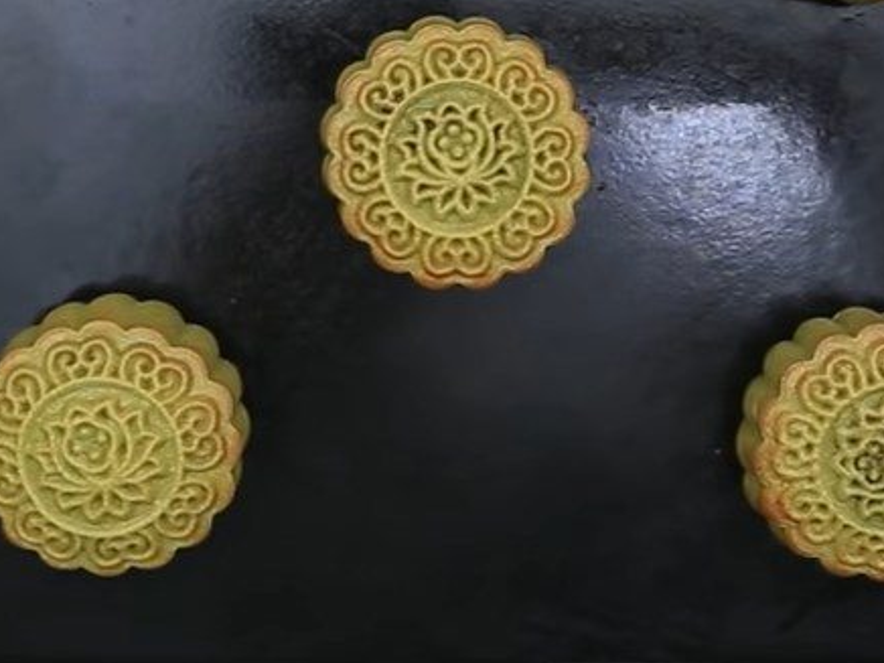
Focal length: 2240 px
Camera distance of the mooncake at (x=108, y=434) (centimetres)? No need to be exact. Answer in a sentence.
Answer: Along the camera's viewing axis, the mooncake at (x=108, y=434) is 50 cm out.
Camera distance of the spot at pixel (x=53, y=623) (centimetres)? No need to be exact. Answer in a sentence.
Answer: Along the camera's viewing axis, the spot at pixel (x=53, y=623) is 55 cm out.
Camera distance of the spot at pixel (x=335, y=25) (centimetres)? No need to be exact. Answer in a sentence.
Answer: Along the camera's viewing axis, the spot at pixel (x=335, y=25) is 55 cm out.
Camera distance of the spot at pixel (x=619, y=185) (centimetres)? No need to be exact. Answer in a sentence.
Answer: Along the camera's viewing axis, the spot at pixel (x=619, y=185) is 55 cm out.
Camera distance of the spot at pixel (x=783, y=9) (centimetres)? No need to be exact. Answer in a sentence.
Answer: Along the camera's viewing axis, the spot at pixel (x=783, y=9) is 55 cm out.
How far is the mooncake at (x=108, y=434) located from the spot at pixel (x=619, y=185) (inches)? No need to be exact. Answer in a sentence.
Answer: The distance separating the mooncake at (x=108, y=434) and the spot at pixel (x=619, y=185) is roughly 6 in.
